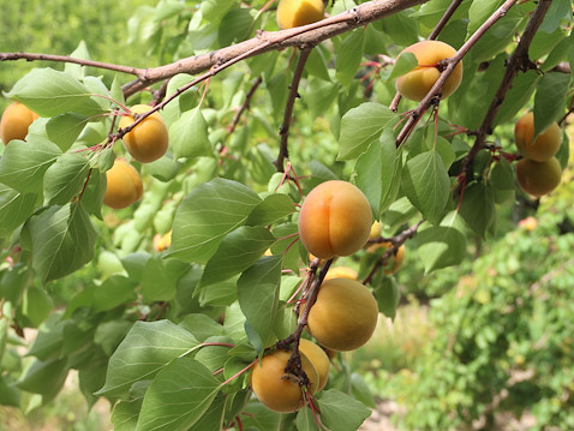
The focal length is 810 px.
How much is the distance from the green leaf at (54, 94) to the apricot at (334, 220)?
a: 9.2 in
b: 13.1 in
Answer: a
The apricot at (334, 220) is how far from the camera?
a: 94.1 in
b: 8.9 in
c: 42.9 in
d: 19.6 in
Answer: d
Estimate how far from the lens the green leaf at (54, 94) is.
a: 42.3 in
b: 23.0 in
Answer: b
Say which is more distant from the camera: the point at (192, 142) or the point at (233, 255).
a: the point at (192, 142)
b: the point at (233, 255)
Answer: a
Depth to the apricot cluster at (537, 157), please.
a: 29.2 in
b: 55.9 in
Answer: a
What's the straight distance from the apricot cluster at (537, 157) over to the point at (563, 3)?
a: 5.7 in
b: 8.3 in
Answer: b
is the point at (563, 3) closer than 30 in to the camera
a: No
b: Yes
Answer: b
